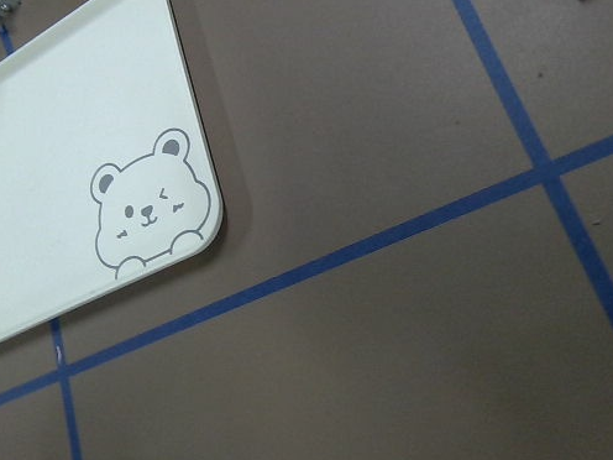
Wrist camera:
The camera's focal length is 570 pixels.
- Camera-to-point at (27,188) range? In cm, please. A rough figure will do.
= 51
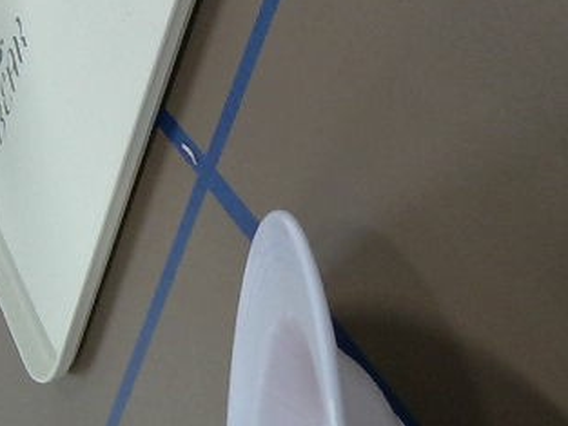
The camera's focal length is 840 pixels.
- Camera-to-point at (207,421) range? In cm, please. A rough figure will do.
= 37
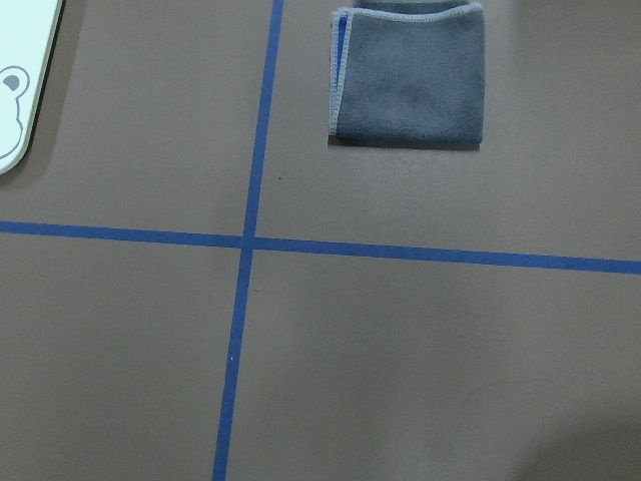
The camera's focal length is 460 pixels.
- Camera-to-point at (440,411) range? In cm, please. A rough figure will do.
= 34
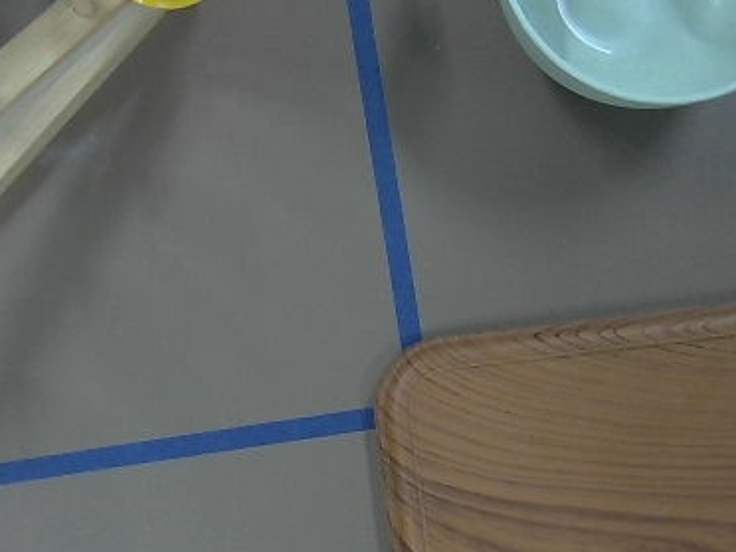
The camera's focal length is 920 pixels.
- Camera-to-point at (105,169) range? In cm, please. A rough figure will do.
= 42
